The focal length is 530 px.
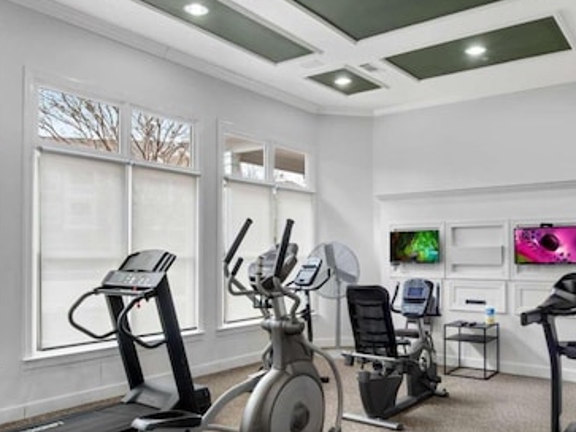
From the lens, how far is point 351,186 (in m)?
8.08

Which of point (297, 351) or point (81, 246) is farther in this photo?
point (81, 246)

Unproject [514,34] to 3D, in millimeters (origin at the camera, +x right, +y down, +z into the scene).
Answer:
(2343, -1867, 5347)

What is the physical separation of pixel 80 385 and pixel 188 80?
3.48 meters

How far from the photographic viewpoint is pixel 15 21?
4892 mm

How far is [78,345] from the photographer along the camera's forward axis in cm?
519

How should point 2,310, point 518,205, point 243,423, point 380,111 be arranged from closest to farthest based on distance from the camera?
point 243,423, point 2,310, point 518,205, point 380,111

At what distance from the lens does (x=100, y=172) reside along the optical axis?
18.0 ft

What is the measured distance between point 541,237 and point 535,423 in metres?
2.53

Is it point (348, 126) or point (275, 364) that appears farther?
point (348, 126)

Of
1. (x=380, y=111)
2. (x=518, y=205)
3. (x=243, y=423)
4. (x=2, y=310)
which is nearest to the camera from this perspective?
(x=243, y=423)

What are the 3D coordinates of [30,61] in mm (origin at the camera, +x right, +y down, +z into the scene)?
(-2252, -1359, 4977)

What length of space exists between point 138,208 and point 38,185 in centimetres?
103

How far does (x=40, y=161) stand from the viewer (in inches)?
199

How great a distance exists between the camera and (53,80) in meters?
5.12

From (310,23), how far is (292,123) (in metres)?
2.49

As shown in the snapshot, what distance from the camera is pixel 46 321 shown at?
198 inches

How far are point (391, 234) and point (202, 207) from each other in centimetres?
266

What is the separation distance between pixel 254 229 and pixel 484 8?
380 centimetres

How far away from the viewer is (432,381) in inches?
200

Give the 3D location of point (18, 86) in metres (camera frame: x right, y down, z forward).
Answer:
(-2.32, -1.11, 4.89)

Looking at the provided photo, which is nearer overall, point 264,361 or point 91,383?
point 264,361

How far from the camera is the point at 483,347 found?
6.31 metres
